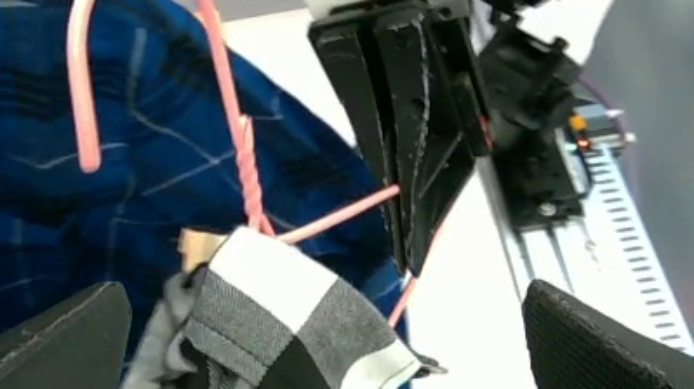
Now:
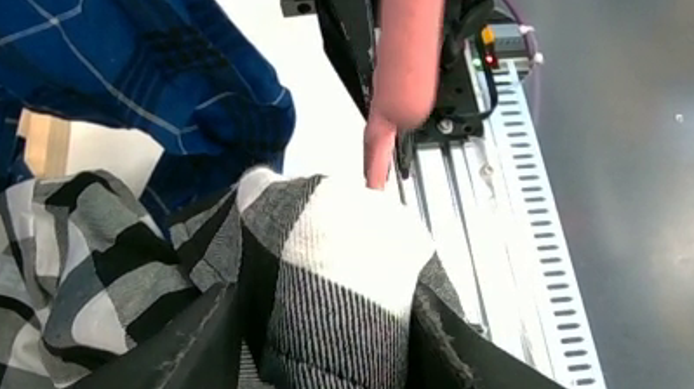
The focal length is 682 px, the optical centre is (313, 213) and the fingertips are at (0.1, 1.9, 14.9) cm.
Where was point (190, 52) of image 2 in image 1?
[318, 173]
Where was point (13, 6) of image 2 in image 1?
[184, 154]
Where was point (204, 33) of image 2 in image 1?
[328, 158]
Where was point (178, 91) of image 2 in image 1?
[310, 204]
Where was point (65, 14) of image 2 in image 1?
[223, 156]
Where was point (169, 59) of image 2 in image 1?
[301, 180]
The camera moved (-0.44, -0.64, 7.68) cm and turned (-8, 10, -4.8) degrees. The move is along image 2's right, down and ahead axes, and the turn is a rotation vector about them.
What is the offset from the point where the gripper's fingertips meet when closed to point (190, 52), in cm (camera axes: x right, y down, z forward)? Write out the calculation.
Match in image 1: (318, 173)
Lens distortion: small
Without the rotation = (318, 173) rotated by (8, -10, 4.8) degrees = (204, 70)
Disparity in y = 70 − 52 = 18 px
Pixels from centre = 70 − 213 = -143 px
Depth = (focal length × move down − pixels from centre × move ahead) / disparity = (682 × (-0.64) − (-143) × 7.68) / 18 = (-436.48 − (-1098.24)) / 18 = 661.76 / 18 = 36.8 cm
Right of the camera = (x − centre x) × depth / focal length = (190 − 313) × 36.8 / 682 = -6.6 cm
Down from the camera = (y − centre y) × depth / focal length = (52 − 213) × 36.8 / 682 = -8.7 cm
Offset = (right, down, depth) − fingertips = (-6.6, -8.7, 36.8) − (0.1, 1.9, 14.9) = (-6.7, -10.6, 21.9) cm
Between the fingers? no
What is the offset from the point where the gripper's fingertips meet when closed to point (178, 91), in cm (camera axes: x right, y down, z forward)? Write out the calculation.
Match in image 1: (310, 204)
Lens distortion: small
Without the rotation = (310, 204) rotated by (8, -10, 4.8) degrees = (194, 102)
Disparity in x = 194 − 178 = 16 px
Pixels from centre = 194 − 313 = -119 px
Depth = (focal length × move right − pixels from centre × move ahead) / disparity = (682 × (-0.44) − (-119) × 7.68) / 16 = (-300.08 − (-913.92)) / 16 = 613.84 / 16 = 38.4 cm
Right of the camera = (x − centre x) × depth / focal length = (178 − 313) × 38.4 / 682 = -7.6 cm
Down from the camera = (y − centre y) × depth / focal length = (91 − 213) × 38.4 / 682 = -6.9 cm
Offset = (right, down, depth) − fingertips = (-7.6, -6.9, 38.4) − (0.1, 1.9, 14.9) = (-7.7, -8.8, 23.5) cm
Between the fingers? no
